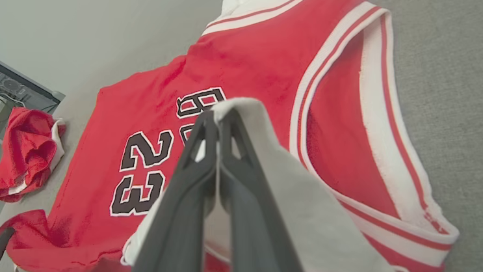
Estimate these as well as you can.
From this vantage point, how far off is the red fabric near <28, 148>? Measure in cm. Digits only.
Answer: 44.5
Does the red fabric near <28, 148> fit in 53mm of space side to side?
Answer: no
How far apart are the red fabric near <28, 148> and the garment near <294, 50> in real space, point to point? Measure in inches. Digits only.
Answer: 15.4
